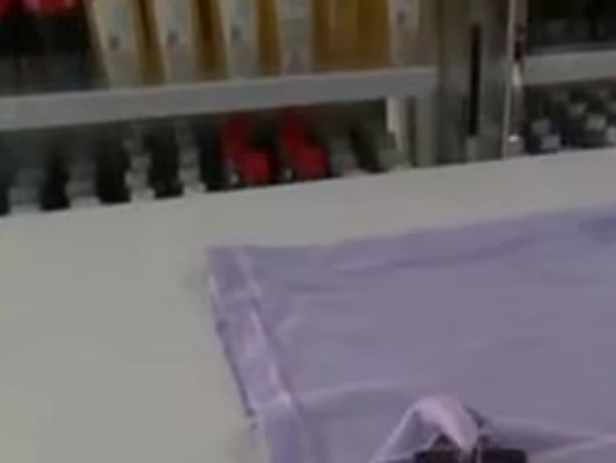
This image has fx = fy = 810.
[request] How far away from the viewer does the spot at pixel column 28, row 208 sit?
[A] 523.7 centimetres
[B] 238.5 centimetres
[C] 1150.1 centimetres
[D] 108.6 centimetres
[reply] [D] 108.6 centimetres
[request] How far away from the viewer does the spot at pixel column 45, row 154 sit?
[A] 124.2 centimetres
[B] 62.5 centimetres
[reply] [A] 124.2 centimetres
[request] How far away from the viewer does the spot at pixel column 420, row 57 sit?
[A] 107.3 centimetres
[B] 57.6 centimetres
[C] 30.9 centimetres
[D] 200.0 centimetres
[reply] [A] 107.3 centimetres
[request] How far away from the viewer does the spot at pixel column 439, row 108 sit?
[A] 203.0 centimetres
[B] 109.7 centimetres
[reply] [B] 109.7 centimetres
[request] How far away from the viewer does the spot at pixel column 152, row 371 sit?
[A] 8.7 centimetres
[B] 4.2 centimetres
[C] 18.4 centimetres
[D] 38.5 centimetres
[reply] [D] 38.5 centimetres
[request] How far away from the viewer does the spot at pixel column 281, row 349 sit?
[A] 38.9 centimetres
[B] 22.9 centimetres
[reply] [A] 38.9 centimetres
